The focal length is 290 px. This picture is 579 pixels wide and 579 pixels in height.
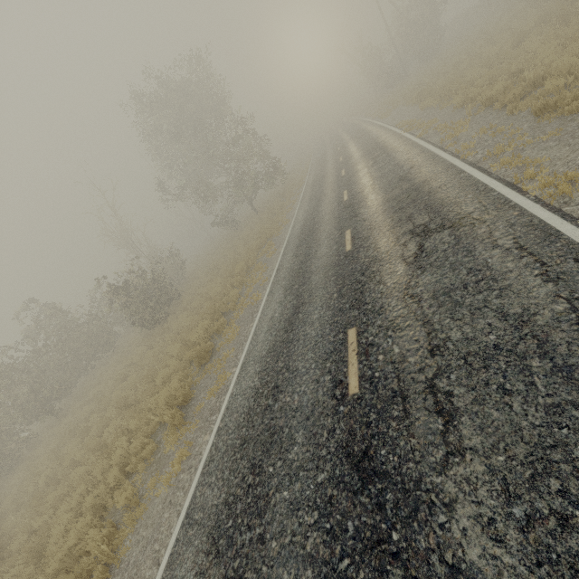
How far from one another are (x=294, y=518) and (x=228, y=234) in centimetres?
3227

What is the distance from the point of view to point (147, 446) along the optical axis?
789 cm

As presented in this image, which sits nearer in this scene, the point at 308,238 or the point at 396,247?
the point at 396,247

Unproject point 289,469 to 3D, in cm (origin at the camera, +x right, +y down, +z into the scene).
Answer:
(1, 264, 423)

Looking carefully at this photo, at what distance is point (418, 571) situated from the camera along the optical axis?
256cm

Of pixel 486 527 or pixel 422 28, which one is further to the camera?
pixel 422 28

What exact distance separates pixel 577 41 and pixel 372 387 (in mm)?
12996

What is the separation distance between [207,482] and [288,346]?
3.04m

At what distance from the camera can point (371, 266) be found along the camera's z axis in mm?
7016

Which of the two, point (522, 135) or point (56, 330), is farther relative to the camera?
point (56, 330)

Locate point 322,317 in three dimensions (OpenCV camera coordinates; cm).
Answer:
(77, 66, 674)

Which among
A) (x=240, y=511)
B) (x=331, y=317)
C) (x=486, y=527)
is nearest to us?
(x=486, y=527)

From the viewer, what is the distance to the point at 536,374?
3.12 metres

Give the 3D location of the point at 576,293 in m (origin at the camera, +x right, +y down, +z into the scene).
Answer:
(3.49, 0.05, 3.52)

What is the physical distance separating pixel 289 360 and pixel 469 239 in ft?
14.2

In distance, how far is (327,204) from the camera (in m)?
14.1

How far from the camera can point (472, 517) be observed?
260 centimetres

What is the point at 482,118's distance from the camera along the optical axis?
33.1 feet

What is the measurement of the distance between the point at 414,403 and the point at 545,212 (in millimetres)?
4014

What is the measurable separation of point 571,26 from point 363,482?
15.7 metres

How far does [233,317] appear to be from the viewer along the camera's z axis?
11742mm

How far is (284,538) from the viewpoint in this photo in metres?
3.55

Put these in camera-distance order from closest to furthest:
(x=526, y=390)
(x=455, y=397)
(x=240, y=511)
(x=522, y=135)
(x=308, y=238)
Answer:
(x=526, y=390) → (x=455, y=397) → (x=240, y=511) → (x=522, y=135) → (x=308, y=238)
